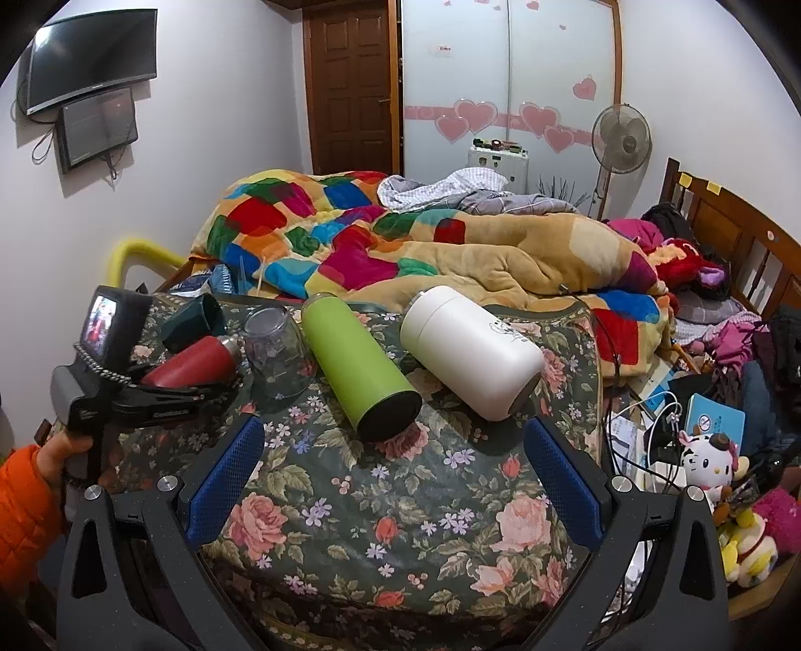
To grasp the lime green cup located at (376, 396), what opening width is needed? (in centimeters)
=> I'd estimate 5.9 centimeters.
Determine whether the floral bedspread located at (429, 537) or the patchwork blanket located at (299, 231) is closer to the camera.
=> Closer: the floral bedspread
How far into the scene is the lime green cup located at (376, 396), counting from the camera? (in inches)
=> Its depth is about 9.7 inches.
